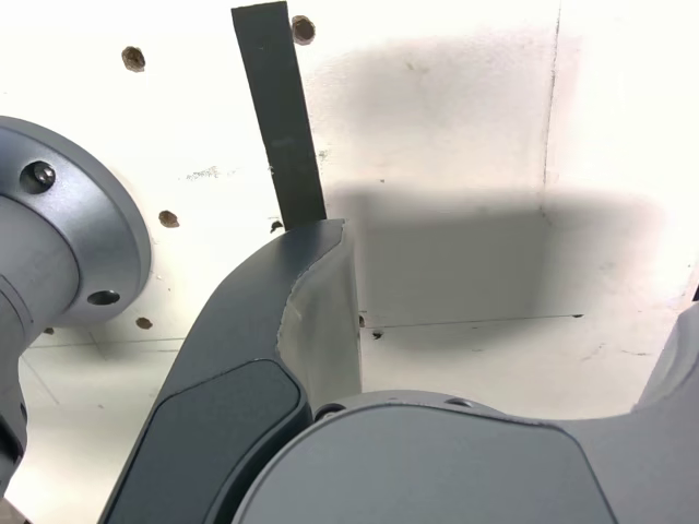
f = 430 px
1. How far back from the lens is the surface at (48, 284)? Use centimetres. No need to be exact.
17 cm
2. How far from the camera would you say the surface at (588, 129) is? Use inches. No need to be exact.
6 in
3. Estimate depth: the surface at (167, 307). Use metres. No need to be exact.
0.22 m
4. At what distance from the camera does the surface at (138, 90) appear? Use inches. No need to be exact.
6 in
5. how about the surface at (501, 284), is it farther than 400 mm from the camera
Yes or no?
no
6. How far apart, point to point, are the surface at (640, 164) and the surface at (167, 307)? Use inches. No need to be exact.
9 in
